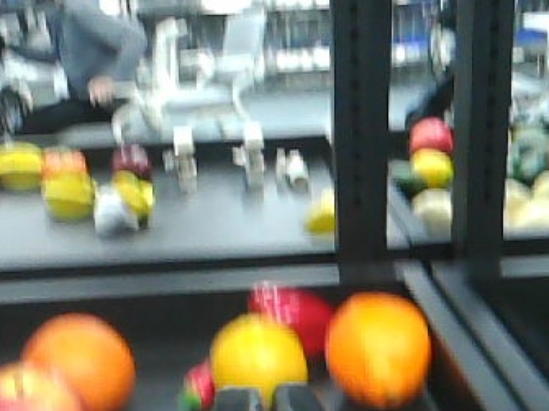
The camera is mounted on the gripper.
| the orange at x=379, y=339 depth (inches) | 28.0 |
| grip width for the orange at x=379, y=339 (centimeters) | 9.2 |
